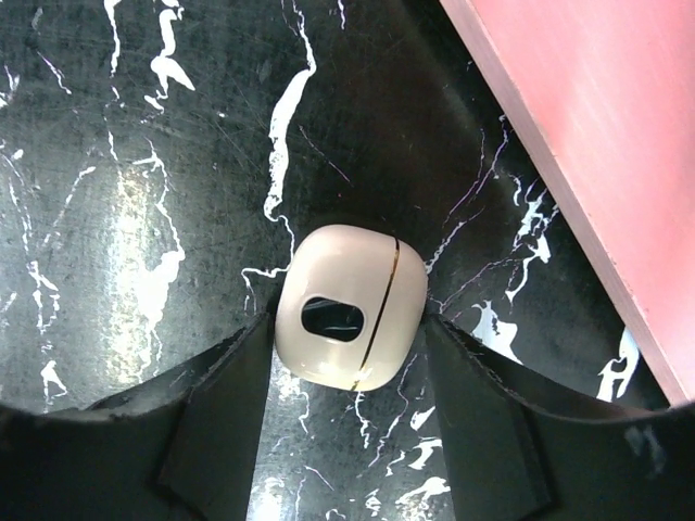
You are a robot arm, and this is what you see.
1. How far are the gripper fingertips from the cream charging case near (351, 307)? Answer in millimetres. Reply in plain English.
The gap between the jaw tips and the cream charging case is about 20mm.
